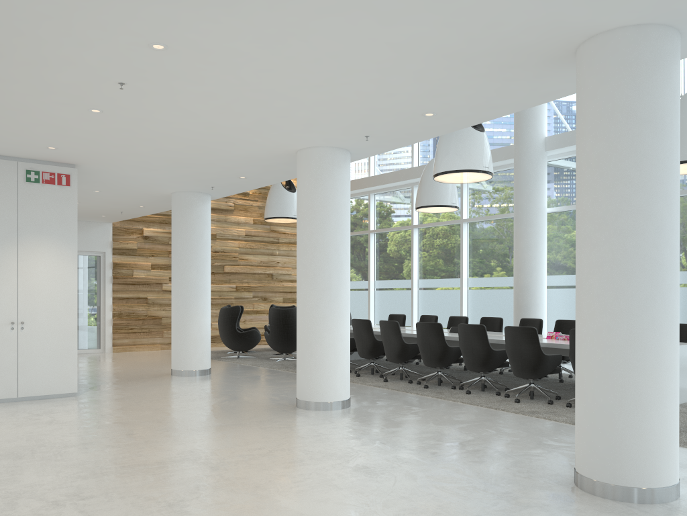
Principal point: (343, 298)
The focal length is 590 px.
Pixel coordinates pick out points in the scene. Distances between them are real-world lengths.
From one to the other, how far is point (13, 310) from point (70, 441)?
2.85m

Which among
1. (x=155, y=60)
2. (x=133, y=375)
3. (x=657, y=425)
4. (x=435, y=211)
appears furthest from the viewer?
(x=435, y=211)

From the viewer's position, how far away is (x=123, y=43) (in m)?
4.15

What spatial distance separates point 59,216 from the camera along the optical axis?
7827 millimetres

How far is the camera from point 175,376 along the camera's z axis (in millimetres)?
9974

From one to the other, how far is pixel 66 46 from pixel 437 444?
14.3 feet

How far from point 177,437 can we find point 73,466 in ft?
3.71

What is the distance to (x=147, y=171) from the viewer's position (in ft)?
27.6

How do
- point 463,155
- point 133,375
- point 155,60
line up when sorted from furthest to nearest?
point 133,375 > point 463,155 > point 155,60

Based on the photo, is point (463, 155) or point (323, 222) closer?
point (323, 222)

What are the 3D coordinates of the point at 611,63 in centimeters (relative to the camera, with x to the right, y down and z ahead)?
(177, -155, 393)

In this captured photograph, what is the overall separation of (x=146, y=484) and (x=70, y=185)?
5.15 m

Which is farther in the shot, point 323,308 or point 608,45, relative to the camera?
point 323,308

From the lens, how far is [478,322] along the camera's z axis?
1406 centimetres

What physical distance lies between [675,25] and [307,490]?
3.93m

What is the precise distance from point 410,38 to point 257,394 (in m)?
5.36

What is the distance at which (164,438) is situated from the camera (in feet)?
18.4

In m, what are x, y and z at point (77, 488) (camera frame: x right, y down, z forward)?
(-1.85, 1.32, 4.14)

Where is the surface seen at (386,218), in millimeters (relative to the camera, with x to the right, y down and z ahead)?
(1170, -2228, 16338)

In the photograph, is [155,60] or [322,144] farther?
[322,144]

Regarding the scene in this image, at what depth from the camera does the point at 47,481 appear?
4.30 m

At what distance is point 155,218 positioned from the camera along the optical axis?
14.8m

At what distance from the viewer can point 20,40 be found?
13.5 feet
